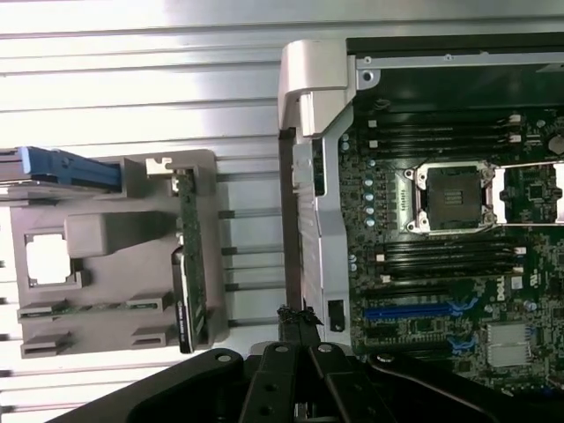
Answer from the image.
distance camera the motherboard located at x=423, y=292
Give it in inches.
Around 14.4 inches.
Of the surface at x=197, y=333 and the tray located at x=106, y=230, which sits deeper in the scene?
The surface at x=197, y=333.
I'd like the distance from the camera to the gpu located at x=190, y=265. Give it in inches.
Around 12.1 inches.
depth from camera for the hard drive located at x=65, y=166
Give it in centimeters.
Around 24.3 centimeters.
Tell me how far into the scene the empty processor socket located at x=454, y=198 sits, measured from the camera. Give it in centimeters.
Around 36.3 centimeters.
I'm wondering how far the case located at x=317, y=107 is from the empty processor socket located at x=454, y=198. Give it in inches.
Around 8.9 inches.
